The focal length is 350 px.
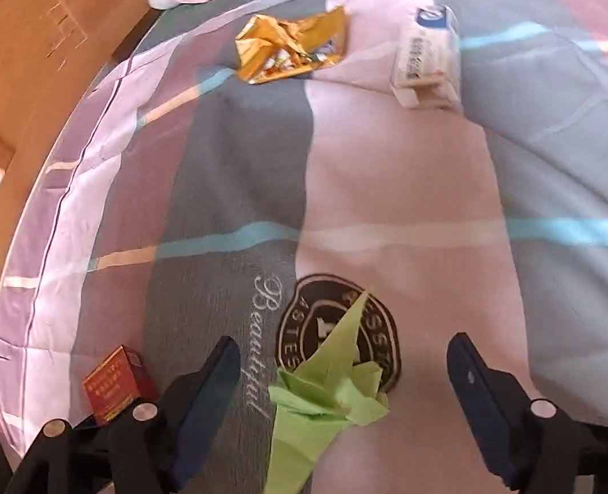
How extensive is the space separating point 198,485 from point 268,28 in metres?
0.34

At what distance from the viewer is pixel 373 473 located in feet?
0.50

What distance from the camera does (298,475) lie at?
16.1 cm

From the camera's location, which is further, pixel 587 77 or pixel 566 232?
pixel 587 77

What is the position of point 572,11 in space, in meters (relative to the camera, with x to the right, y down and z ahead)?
(0.253, -0.237, 0.208)

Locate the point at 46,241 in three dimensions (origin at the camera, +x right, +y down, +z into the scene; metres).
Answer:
(-0.385, -0.009, 0.417)

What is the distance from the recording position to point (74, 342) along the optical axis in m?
0.30

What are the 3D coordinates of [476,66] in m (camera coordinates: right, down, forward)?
(0.130, -0.143, 0.224)

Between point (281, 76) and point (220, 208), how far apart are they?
0.442 feet

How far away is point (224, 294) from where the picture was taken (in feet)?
0.78

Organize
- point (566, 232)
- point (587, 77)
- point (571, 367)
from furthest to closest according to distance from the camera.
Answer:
point (587, 77) > point (566, 232) > point (571, 367)

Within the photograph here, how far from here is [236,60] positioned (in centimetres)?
37.3

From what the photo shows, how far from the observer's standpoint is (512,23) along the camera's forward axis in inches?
8.99

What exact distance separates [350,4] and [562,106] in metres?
0.27

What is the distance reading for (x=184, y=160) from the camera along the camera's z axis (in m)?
0.32

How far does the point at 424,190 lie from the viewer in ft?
0.67

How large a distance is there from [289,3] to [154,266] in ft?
1.26

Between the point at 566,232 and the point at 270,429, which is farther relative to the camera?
the point at 270,429

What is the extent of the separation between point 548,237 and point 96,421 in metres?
0.33

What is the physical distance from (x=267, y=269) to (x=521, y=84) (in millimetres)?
227

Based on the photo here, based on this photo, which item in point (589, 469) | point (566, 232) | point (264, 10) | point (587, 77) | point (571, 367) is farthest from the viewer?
point (264, 10)

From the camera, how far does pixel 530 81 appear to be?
0.20 m
